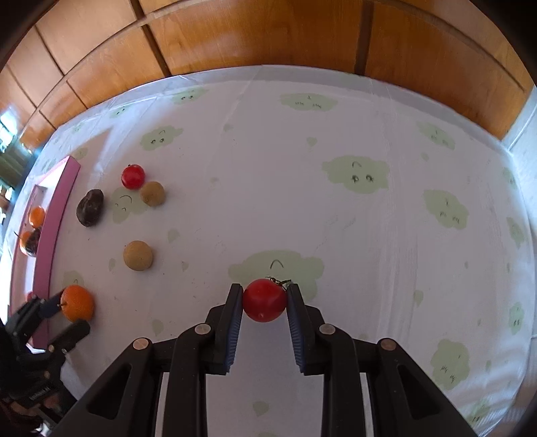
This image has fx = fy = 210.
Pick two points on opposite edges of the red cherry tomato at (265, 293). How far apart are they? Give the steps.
Real size ≈ 2.7 cm
Edges: (261, 322), (268, 276)
Apparent size = √((268 − 261)² + (322 − 276)²) = 47 px
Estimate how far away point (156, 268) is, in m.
0.156
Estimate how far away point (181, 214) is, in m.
0.172
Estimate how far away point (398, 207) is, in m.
0.152
